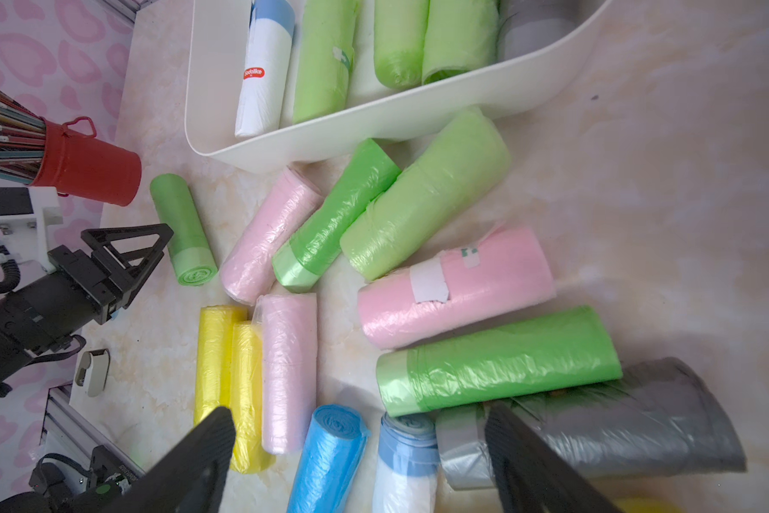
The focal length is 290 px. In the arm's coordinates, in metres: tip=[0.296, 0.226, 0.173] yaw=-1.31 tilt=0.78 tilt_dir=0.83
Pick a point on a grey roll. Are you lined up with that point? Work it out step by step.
Grey roll: at (647, 424)
Going straight down, the gripper lands at: (438, 365)
Gap right in the picture ≈ 0.107 m
Gap up in the picture ≈ -0.018 m
Picture right, in the arm's axes = (cos(yaw), sin(yaw)) = (cos(-1.31), sin(-1.31)) = (0.258, -0.966)
Picture up, in the arm's axes = (-sin(yaw), cos(yaw)) = (0.966, 0.258)
Move = gap right × picture right + gap up × picture up = 0.107 × (0.258, -0.966) + (-0.018) × (0.966, 0.258) = (0.010, -0.108) m
Goal = tip + move = (0.296, 0.226) + (0.010, -0.108) = (0.306, 0.118) m
Distance to move = √(0.010² + (-0.108)²) = 0.108 m
Lined up (within 0.02 m)? 0.108 ≥ 0.02, so no
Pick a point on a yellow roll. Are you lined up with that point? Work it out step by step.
Yellow roll: at (251, 458)
Going straight down, the gripper lands at: (438, 365)
Gap right in the picture ≈ -0.178 m
Gap up in the picture ≈ -0.094 m
Picture right, in the arm's axes = (cos(yaw), sin(yaw)) = (cos(-1.31), sin(-1.31)) = (0.258, -0.966)
Picture up, in the arm's axes = (-sin(yaw), cos(yaw)) = (0.966, 0.258)
Move = gap right × picture right + gap up × picture up = -0.178 × (0.258, -0.966) + (-0.094) × (0.966, 0.258) = (-0.137, 0.148) m
Goal = tip + move = (0.296, 0.226) + (-0.137, 0.148) = (0.159, 0.374) m
Distance to move = √((-0.137)² + 0.148²) = 0.202 m
Lined up (within 0.02 m)? 0.202 ≥ 0.02, so no
